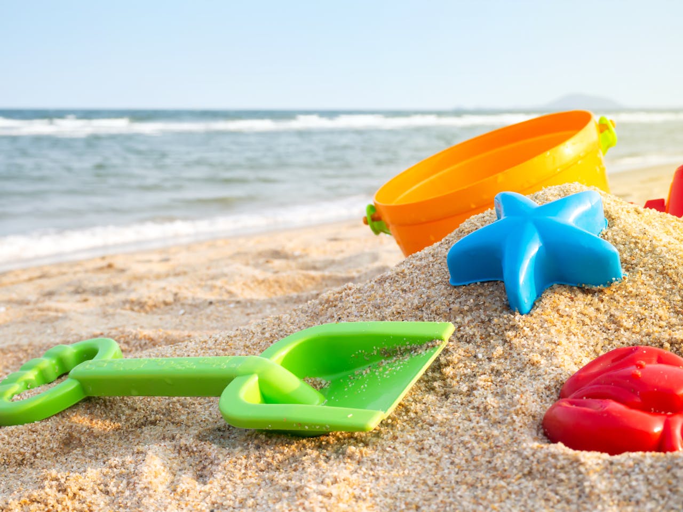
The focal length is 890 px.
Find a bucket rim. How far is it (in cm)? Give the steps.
Pixel: (495, 175)
Opposite edges: (381, 209), (596, 126)
Span in the image = sqrt((596 - 381)^2 + (209 - 126)^2) = 230 px
Physical span ≈ 15.9 cm
Distance from the camera = focal length * physical span / span in the image = 890 * 15.9 / 230 = 61.5 cm
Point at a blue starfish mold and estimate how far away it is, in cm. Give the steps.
Pixel: (538, 248)
Opposite edges: (446, 260), (609, 242)
Span in the image = sqrt((609 - 446)^2 + (260 - 242)^2) = 164 px
Physical span ≈ 8.9 cm
Distance from the camera = focal length * physical span / span in the image = 890 * 8.9 / 164 = 48.3 cm
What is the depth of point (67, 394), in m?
0.492
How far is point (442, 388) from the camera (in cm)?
46.1
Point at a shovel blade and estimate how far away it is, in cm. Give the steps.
Pixel: (340, 375)
Opposite edges: (223, 416), (453, 329)
Span in the image = sqrt((453 - 223)^2 + (416 - 329)^2) = 246 px
Physical span ≈ 13.0 cm
Distance from the camera = focal length * physical span / span in the image = 890 * 13.0 / 246 = 47.0 cm
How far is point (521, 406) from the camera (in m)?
0.428
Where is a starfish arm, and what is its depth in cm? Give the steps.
Pixel: (522, 268)
Opposite edges: (521, 313), (524, 222)
Span in the image = sqrt((524 - 521)^2 + (313 - 222)^2) = 91 px
Physical span ≈ 4.8 cm
Distance from the camera = focal length * physical span / span in the image = 890 * 4.8 / 91 = 46.9 cm
